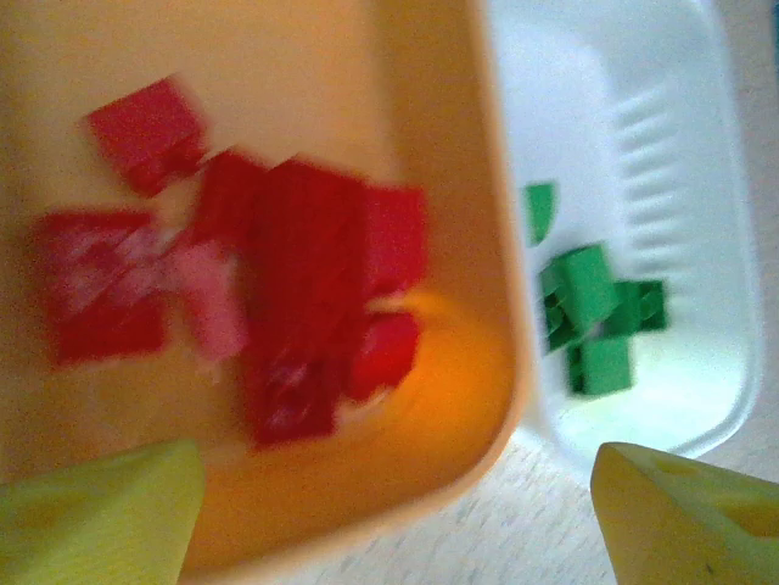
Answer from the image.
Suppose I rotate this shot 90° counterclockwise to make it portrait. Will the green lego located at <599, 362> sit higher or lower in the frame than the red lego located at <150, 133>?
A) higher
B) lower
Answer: A
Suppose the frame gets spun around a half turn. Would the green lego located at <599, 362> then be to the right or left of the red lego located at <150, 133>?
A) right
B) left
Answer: B
